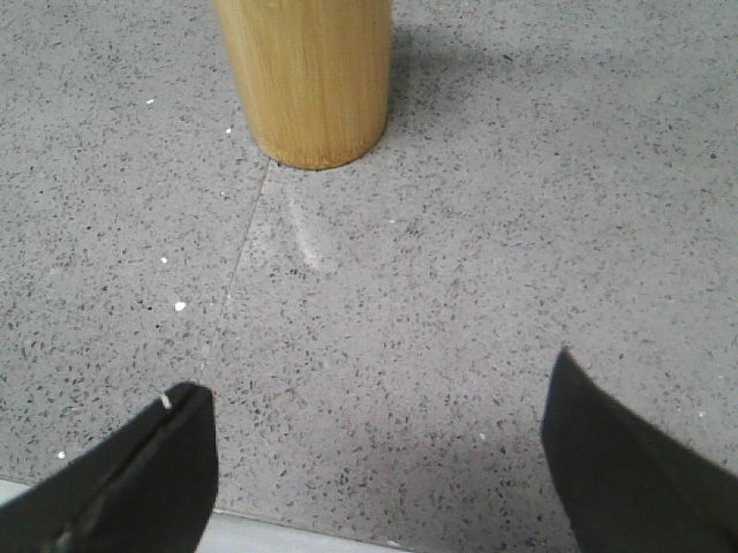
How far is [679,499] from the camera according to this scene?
70 mm

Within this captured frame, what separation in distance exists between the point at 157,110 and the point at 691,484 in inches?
12.89

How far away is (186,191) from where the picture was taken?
0.306 metres

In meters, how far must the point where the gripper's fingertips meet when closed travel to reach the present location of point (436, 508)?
0.136

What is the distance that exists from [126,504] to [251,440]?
17.3cm

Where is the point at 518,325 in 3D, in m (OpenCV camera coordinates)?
(0.072, 0.029, 0.267)

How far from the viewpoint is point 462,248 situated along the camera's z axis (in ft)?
0.942

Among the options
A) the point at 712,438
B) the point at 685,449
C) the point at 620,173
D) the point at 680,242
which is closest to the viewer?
the point at 685,449

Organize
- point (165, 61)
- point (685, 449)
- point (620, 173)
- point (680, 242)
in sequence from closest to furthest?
point (685, 449) → point (680, 242) → point (620, 173) → point (165, 61)

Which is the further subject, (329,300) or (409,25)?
(409,25)

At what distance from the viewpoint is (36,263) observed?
0.288 metres

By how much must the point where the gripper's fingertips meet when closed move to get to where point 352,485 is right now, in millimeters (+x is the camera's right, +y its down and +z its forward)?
(-8, 60, 120)

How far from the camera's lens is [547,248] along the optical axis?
28.6 centimetres

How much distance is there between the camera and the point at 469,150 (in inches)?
12.41

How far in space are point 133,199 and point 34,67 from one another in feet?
0.410

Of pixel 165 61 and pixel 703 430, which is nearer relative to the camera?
pixel 703 430

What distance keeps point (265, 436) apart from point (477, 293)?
0.389 ft

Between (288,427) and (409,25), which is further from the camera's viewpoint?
(409,25)

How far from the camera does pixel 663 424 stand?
0.245m

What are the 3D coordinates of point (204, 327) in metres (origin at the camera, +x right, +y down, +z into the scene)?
(-0.076, 0.031, 0.270)

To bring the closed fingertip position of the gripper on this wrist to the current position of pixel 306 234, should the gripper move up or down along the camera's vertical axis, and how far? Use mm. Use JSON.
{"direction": "up", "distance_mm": 47}

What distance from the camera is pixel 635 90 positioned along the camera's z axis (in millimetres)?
333

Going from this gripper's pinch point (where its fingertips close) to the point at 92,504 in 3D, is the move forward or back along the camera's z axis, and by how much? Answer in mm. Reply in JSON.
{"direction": "back", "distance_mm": 44}

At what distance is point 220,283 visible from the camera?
28.0 centimetres

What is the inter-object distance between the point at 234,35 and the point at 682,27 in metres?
0.282

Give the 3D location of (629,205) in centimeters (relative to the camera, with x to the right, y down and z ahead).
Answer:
(13.7, -3.0, 29.7)

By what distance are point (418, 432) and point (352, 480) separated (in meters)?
0.034
